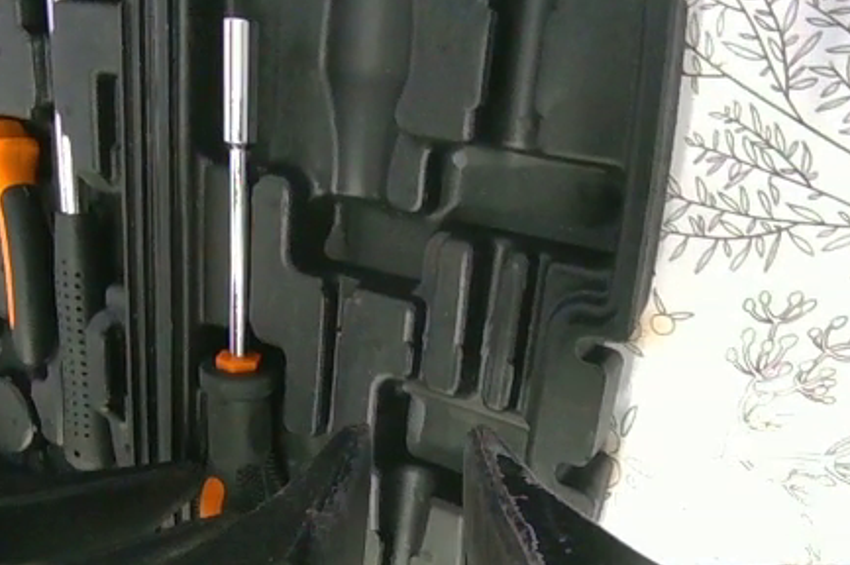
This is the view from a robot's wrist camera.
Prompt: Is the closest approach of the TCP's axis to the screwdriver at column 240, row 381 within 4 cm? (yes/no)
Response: No

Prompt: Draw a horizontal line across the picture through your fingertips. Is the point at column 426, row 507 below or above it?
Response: Below

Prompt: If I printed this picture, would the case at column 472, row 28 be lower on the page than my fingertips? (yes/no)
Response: No

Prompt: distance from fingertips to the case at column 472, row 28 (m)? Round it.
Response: 0.10

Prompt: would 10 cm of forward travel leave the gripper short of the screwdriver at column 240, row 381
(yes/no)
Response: No

